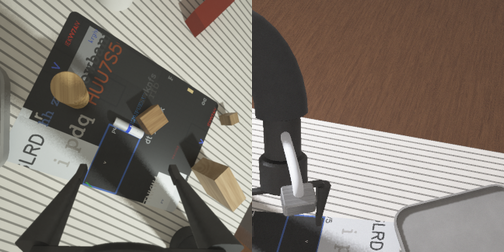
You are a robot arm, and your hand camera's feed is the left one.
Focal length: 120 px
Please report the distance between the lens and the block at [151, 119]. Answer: Roughly 22.6 centimeters
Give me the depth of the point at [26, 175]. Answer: Roughly 21.1 centimeters
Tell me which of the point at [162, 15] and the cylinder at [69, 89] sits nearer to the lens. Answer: The cylinder at [69, 89]
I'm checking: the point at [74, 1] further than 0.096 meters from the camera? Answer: Yes
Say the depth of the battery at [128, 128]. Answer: Roughly 22.9 centimeters
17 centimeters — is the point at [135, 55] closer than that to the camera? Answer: No
